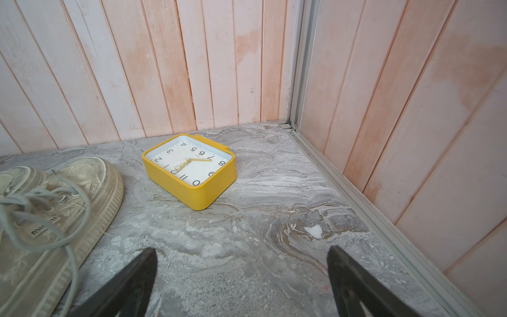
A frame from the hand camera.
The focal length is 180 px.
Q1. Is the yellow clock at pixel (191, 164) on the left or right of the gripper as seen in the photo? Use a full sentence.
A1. Relative to my fingers, the yellow clock at pixel (191, 164) is on my left.

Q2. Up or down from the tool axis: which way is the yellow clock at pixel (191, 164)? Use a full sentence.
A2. In the tool frame, pointing straight at the yellow clock at pixel (191, 164) requires the gripper to move down.

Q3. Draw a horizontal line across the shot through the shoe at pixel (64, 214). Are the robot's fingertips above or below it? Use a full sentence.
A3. The robot's fingertips appear below the shoe at pixel (64, 214) in the shot.

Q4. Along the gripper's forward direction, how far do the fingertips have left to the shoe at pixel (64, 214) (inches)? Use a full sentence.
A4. Depth-wise, along the approach, the shoe at pixel (64, 214) lies in front of the fingers by 3.5 inches.

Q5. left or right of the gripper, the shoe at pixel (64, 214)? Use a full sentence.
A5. For alignment with the shoe at pixel (64, 214), the direction of travel is left.

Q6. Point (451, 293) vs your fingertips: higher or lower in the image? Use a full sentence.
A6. Point (451, 293) is lower in the image.

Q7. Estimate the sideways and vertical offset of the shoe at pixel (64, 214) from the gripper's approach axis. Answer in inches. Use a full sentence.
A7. The sideways and vertical offset from the gripper's axis to the shoe at pixel (64, 214) is 8.1 inches to the left and 2.3 inches down.

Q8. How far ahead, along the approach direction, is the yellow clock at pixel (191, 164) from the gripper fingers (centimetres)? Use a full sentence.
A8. Only counting the approach direction, the yellow clock at pixel (191, 164) is forward of the fingertip plane by 19.1 centimetres.

